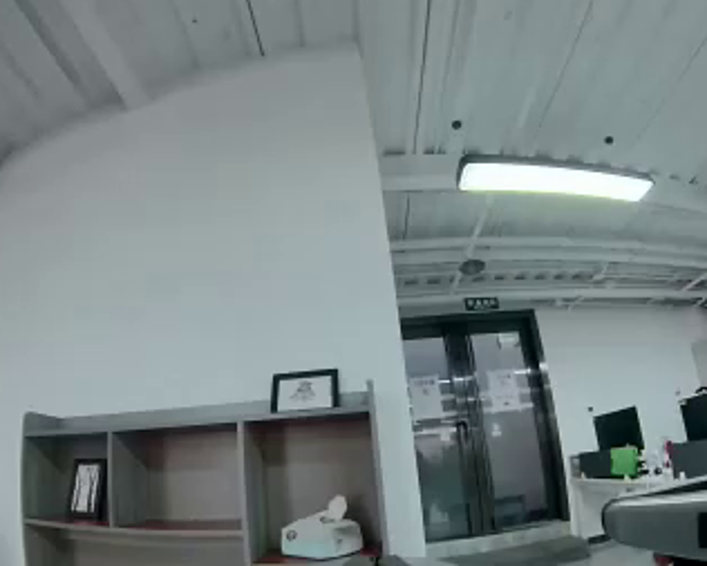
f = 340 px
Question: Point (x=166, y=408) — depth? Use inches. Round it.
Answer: 28 inches from the camera.

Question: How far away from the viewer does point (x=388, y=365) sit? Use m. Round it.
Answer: 0.73 metres, roughly.

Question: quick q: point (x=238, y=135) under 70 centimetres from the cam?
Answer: Nope.

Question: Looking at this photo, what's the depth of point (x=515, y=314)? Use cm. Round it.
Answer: 352 centimetres from the camera.

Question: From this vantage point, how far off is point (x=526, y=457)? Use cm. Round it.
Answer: About 277 centimetres.

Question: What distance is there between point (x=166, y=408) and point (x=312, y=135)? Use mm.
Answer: It's about 945 millimetres.

